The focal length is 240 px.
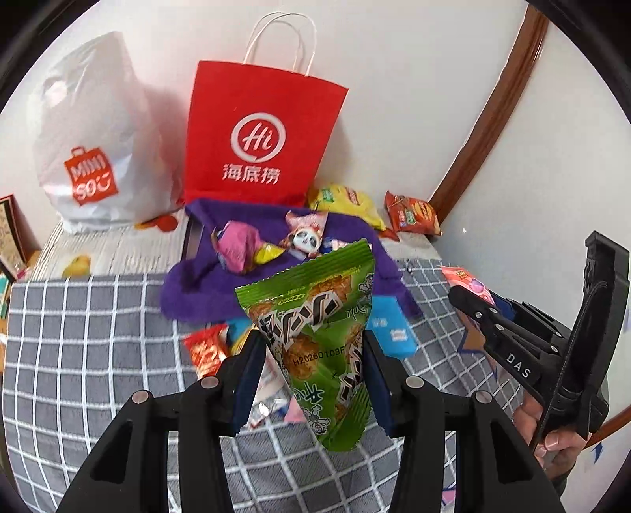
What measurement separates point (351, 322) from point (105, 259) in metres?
0.373

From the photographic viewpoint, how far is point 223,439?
7.30 inches

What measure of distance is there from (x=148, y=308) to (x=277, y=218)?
268 millimetres

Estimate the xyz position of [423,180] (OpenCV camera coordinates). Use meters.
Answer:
(0.329, -0.275, 0.620)

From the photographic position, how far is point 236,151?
0.336 metres

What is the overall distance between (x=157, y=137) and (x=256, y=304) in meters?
0.369

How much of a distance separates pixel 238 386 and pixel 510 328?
171 millimetres

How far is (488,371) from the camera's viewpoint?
343 mm

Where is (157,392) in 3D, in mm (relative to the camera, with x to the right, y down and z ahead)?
(-161, 123, 195)

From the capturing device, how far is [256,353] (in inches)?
3.88

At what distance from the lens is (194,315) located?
0.825 ft

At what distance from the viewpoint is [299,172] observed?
0.393 meters

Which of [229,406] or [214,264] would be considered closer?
[229,406]

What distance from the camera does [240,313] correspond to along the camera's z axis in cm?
27.4

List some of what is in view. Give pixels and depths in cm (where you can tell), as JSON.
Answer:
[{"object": "green snack bag", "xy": [316, 328], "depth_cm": 9.8}, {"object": "white plastic shopping bag", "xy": [95, 138]}, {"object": "red paper bag", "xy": [260, 134], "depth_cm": 32.5}]

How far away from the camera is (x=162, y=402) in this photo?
0.066 meters

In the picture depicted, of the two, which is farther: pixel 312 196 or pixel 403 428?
pixel 312 196

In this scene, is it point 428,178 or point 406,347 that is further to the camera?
point 428,178
